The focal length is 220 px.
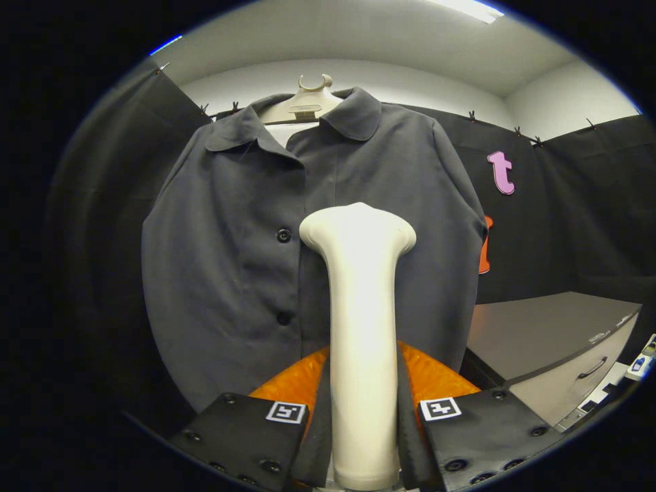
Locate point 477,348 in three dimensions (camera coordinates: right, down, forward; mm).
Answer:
(187, 153, 211)

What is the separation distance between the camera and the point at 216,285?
0.730 ft

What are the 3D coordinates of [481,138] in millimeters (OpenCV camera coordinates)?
(878, -773, 961)

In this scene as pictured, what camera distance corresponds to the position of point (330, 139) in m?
0.247

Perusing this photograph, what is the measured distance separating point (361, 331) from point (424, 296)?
12.2cm

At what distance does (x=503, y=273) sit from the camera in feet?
2.934

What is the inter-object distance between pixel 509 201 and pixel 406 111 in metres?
1.077

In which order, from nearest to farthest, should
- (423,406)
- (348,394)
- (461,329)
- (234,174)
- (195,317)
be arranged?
(423,406) → (348,394) → (461,329) → (195,317) → (234,174)

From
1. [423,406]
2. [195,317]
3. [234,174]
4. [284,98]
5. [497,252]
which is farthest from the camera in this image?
[497,252]

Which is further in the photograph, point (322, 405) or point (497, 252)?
point (497, 252)

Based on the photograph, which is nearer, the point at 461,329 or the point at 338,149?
the point at 461,329

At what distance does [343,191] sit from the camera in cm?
23.4

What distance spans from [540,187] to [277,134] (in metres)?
1.567

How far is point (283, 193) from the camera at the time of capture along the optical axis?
0.237 metres

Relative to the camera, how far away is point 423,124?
0.844ft

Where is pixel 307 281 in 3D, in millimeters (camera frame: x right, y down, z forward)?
(-20, 40, 218)

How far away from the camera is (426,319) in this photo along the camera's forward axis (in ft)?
0.653

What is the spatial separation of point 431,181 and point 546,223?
136.5cm

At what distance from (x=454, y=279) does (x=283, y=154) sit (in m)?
0.238

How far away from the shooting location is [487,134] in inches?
38.00

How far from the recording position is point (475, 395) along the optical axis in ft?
0.176

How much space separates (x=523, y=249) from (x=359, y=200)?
1223 millimetres

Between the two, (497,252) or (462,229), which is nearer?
(462,229)
